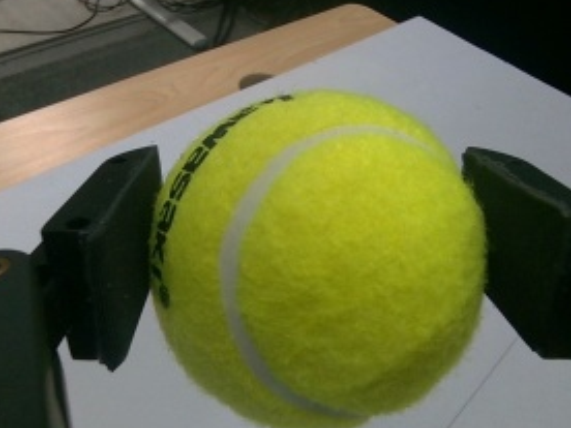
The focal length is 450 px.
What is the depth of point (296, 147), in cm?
6.3
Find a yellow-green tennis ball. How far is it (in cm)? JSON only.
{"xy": [319, 240], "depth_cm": 5.9}
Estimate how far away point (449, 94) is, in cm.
45.9
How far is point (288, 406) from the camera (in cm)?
6.7
